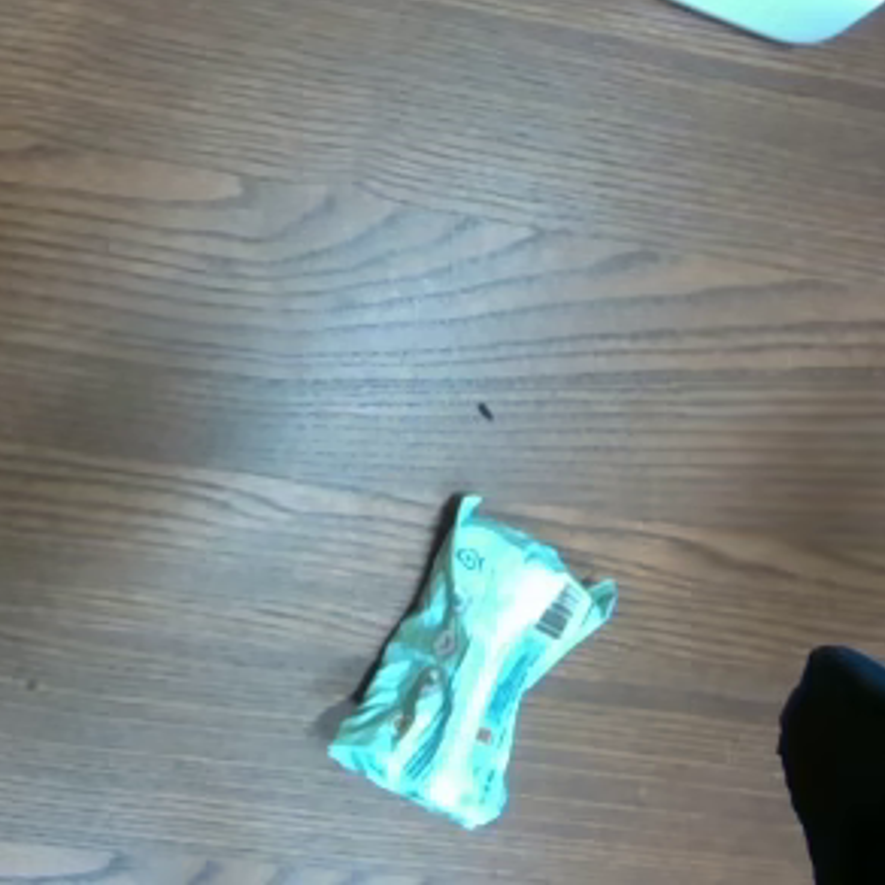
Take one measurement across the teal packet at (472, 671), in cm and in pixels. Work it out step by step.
True size ~ 11.3 cm
Edge pixels: (405, 796), (543, 543)
Apparent size = sqrt((543 - 405)**2 + (796 - 543)**2) = 288 px
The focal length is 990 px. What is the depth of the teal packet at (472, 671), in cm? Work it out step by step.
Distance = focal length * true size / apparent size = 990 * 11.3 / 288 = 38.8 cm
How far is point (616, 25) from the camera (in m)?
0.43
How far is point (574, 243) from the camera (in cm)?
43.0
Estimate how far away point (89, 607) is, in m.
0.40
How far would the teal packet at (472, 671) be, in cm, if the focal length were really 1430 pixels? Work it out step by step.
Distance = focal length * true size / apparent size = 1430 * 11.3 / 288 = 56.1 cm
